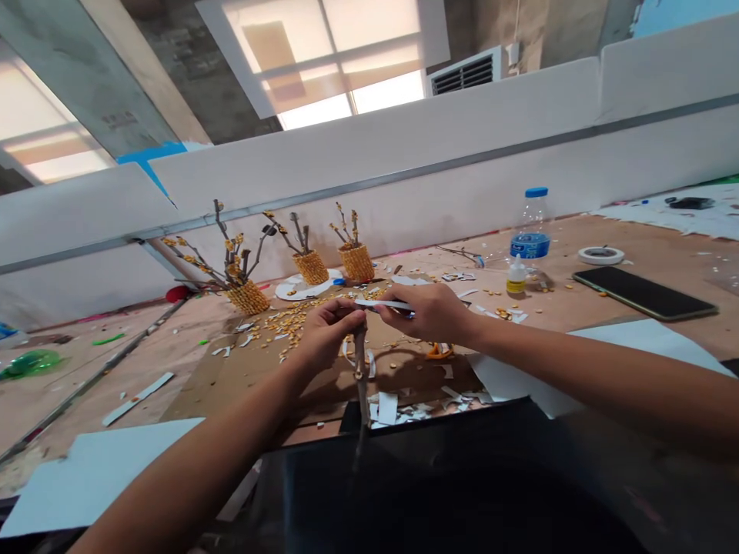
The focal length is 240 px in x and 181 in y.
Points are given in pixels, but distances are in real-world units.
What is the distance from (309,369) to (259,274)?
0.697 meters

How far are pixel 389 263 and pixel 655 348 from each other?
0.553m

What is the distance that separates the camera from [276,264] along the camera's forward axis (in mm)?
822

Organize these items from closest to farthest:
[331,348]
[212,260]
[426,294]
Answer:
1. [426,294]
2. [331,348]
3. [212,260]

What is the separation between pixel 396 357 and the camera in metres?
0.391

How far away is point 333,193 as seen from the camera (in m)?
0.710

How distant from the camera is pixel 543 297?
46.4 cm

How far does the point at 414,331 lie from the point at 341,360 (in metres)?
0.185

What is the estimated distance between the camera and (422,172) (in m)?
0.702

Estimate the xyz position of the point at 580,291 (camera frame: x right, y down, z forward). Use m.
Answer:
(0.396, 0.036, 0.462)

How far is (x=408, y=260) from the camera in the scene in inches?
29.15

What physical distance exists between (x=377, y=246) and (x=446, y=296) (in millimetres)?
556

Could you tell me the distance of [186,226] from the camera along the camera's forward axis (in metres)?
0.728

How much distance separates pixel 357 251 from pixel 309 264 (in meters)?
0.157

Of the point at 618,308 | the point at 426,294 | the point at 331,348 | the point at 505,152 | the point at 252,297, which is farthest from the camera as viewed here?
the point at 505,152

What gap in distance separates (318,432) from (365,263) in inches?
17.95

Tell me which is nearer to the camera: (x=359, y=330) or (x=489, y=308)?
(x=359, y=330)

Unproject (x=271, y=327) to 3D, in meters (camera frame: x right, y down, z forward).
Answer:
(-0.224, 0.155, 0.550)

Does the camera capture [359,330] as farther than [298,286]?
No

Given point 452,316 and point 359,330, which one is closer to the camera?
point 452,316

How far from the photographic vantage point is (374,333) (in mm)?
475

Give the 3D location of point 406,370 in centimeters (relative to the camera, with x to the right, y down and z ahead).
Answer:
(5.5, 18.5, 36.1)

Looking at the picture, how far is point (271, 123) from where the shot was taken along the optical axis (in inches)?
136.67
